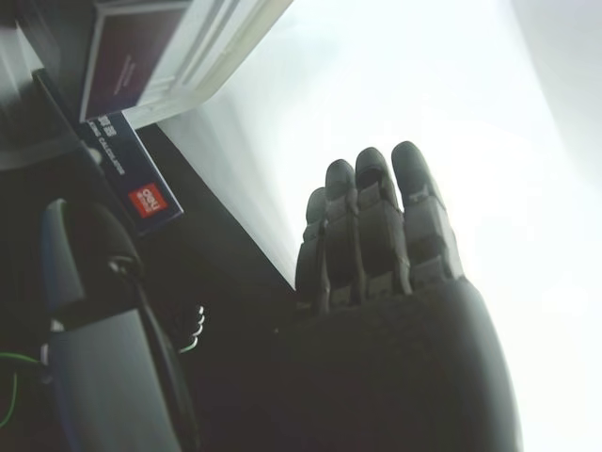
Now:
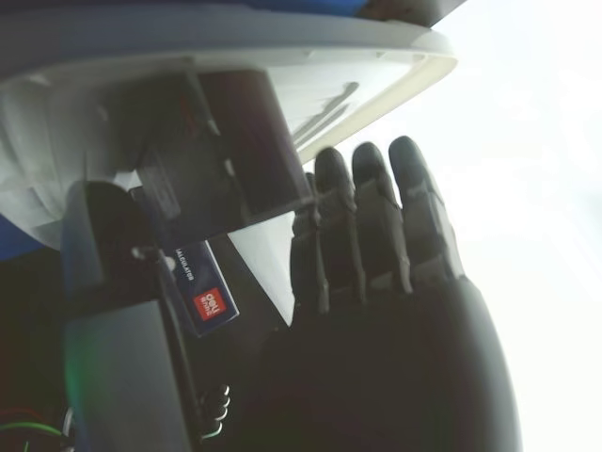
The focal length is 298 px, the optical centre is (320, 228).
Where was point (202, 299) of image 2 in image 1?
[139, 196]
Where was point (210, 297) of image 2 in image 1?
[147, 192]
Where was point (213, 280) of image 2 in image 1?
[151, 176]
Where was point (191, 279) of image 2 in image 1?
[122, 173]
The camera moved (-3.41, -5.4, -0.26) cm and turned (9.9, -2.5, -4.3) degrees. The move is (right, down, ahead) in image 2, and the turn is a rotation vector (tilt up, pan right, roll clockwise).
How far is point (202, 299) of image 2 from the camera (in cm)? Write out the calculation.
In image 1: (139, 196)
Lens distortion: small
Corrected for the turn = (139, 196) rotated by (-9.9, 2.5, 4.3) degrees = (158, 235)
Shift in y = 235 - 299 = -64 px
Pixels from centre = 235 - 228 = 7 px
Depth = (focal length * move down - pixels from centre * move ahead) / shift = (298 * (-5.4) - 7 * (-0.26)) / (-64) = (-1609.2 - (-1.82)) / (-64) = -1607.38 / (-64) = 25.1 cm
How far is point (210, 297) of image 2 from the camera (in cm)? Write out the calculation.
In image 1: (147, 192)
Lens distortion: small
Corrected for the turn = (147, 192) rotated by (-9.9, 2.5, 4.3) degrees = (167, 232)
Shift in y = 232 - 297 = -65 px
Pixels from centre = 232 - 228 = 4 px
Depth = (focal length * move down - pixels from centre * move ahead) / shift = (298 * (-5.4) - 4 * (-0.26)) / (-65) = (-1609.2 - (-1.04)) / (-65) = -1608.16 / (-65) = 24.7 cm
